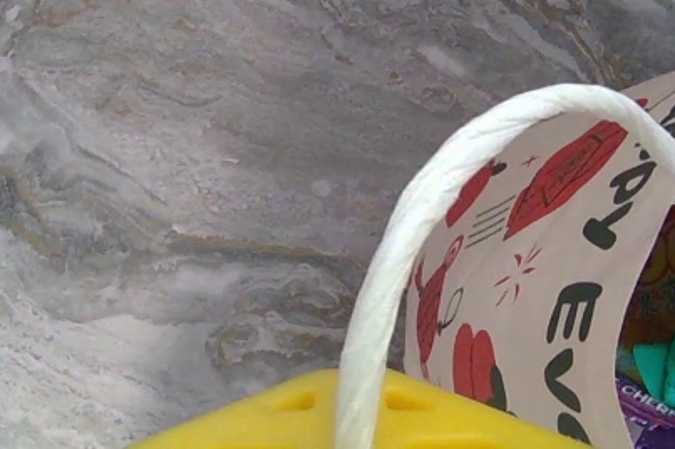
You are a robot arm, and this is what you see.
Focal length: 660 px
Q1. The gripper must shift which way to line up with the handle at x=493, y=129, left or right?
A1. right

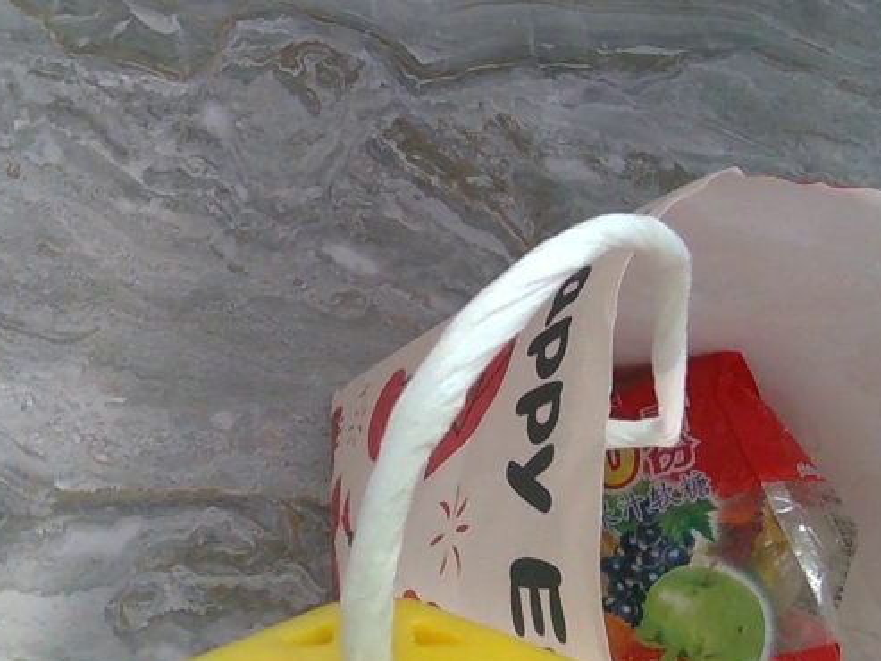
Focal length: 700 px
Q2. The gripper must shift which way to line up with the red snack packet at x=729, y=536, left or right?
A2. right

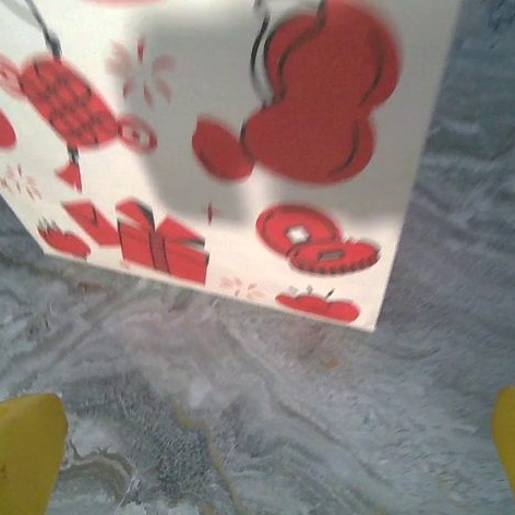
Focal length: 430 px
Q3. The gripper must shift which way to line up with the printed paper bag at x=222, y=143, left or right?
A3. left

